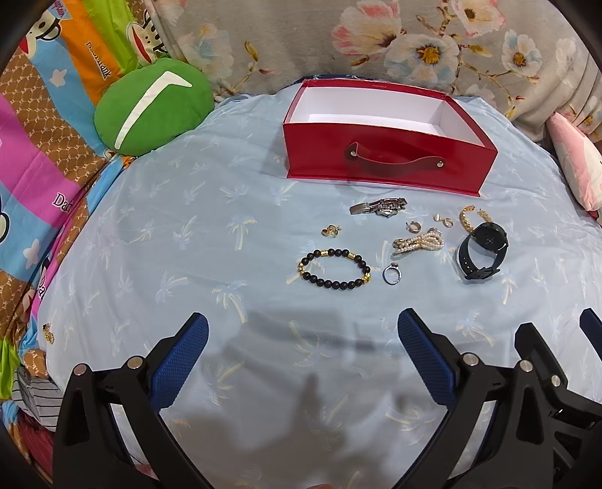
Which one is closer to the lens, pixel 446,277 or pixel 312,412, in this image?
Pixel 312,412.
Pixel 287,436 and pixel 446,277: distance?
Approximately 23.4 centimetres.
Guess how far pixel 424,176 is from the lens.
Approximately 30.5 centimetres.
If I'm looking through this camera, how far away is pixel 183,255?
Approximately 27.9 centimetres.
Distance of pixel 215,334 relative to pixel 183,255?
Approximately 12.1 centimetres.
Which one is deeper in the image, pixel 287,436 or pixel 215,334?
Pixel 215,334.
